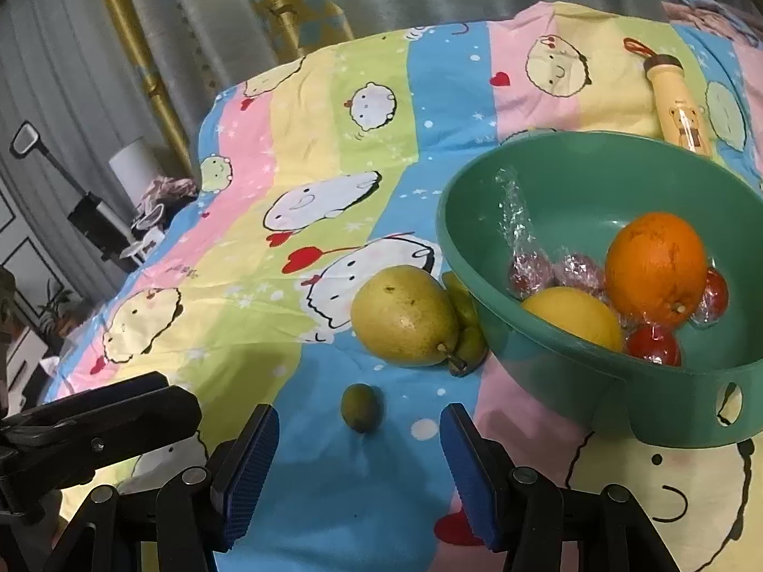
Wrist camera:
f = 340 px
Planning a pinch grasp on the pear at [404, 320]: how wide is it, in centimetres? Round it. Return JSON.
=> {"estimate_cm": 6}
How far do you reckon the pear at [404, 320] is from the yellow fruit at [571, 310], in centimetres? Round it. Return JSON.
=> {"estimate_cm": 8}
